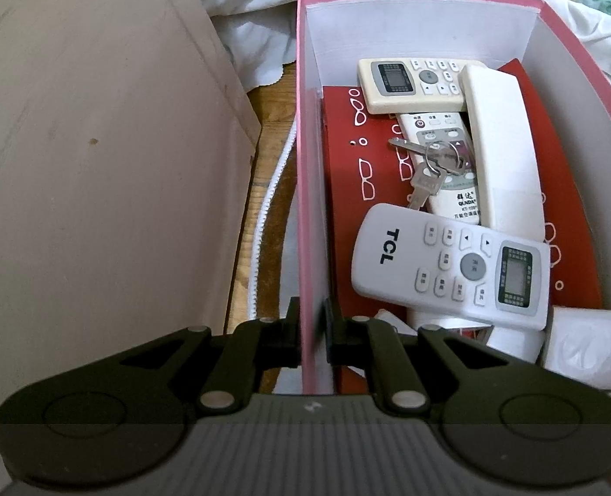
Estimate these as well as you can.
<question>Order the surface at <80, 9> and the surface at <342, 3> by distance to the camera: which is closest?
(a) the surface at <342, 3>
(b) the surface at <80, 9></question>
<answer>(b) the surface at <80, 9></answer>
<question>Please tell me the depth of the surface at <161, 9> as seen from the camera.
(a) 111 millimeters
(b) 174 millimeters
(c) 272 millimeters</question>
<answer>(a) 111 millimeters</answer>
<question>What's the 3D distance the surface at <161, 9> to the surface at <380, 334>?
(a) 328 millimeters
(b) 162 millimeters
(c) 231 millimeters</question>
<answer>(b) 162 millimeters</answer>
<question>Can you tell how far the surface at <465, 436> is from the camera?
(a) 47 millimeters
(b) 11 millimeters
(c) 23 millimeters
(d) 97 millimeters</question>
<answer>(a) 47 millimeters</answer>
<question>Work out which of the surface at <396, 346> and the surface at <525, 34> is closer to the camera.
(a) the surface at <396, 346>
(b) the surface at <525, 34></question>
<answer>(a) the surface at <396, 346></answer>
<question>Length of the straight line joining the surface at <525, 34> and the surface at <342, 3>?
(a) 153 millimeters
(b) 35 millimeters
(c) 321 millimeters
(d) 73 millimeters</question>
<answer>(a) 153 millimeters</answer>
